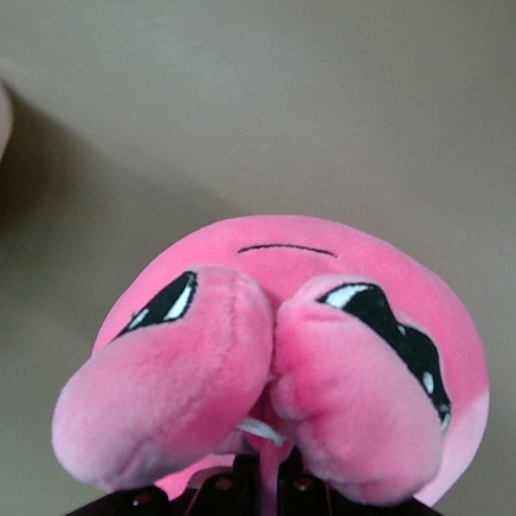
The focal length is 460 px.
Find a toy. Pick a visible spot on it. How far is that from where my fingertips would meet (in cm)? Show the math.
Where the fingertips would meet: pixel (278, 452), depth: about 16.4 cm
Toy: pixel (272, 334), depth: about 12.0 cm
Forward = object depth - fingertip depth = 12.0 - 16.4 = -4.4 cm
Right of the fingertips: about 0.2 cm
Down from the fingertips: about -4.7 cm
Straight-line distance = sqrt(forward^2 + right^2 + down^2) = sqrt((-4.4)^2 + 0.2^2 + (-4.7)^2) = 6.4 cm
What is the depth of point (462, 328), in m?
0.19
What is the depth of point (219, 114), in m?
0.39
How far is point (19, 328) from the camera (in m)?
0.42
